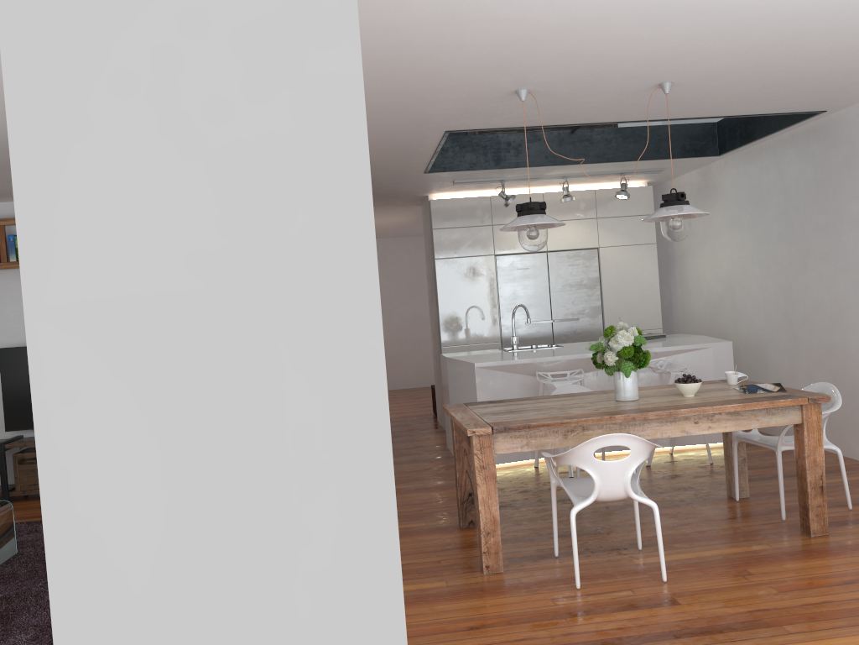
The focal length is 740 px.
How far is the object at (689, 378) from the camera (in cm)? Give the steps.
Edges: (674, 381), (702, 381)
Real size ~ 15.6 cm
Size in pixels = 702 - 674 = 28 px
Distance = focal length * real size / size in pixels = 740 * 15.6 / 28 = 412.3 cm
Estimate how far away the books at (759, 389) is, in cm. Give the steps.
Edges: (738, 389), (784, 388)
Real size ~ 26.2 cm
Size in pixels = sqrt((784 - 738)**2 + (389 - 388)**2) = 46 px
Distance = focal length * real size / size in pixels = 740 * 26.2 / 46 = 421.5 cm
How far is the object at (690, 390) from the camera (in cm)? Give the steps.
Edges: (675, 385), (701, 384)
Real size ~ 14.6 cm
Size in pixels = sqrt((701 - 675)**2 + (385 - 384)**2) = 26 px
Distance = focal length * real size / size in pixels = 740 * 14.6 / 26 = 415.5 cm
